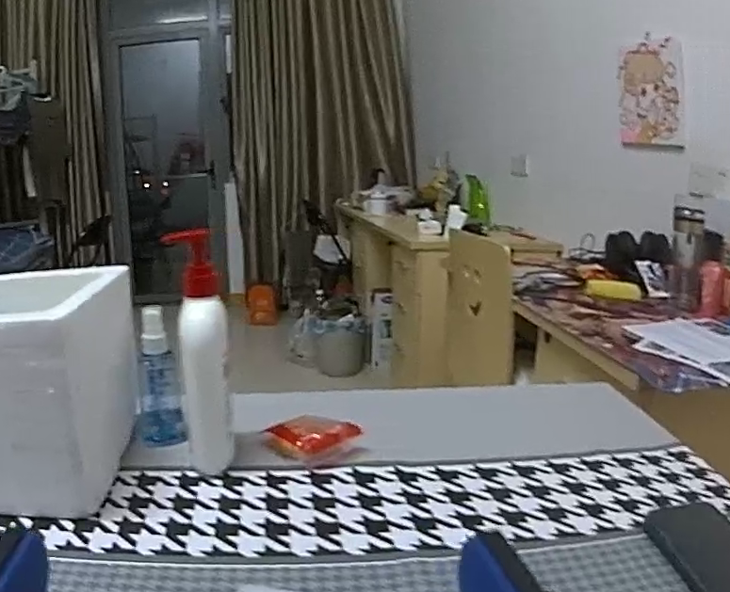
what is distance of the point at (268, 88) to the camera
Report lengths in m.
3.68 m

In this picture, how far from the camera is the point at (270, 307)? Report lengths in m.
3.53 m

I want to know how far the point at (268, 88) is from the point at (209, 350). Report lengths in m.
3.59 m

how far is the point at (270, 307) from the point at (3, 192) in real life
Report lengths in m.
2.08 m

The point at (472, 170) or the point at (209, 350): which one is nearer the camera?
The point at (209, 350)

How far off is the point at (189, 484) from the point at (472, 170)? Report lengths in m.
2.69 m

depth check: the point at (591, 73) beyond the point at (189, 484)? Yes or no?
Yes

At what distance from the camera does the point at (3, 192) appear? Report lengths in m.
3.42 m

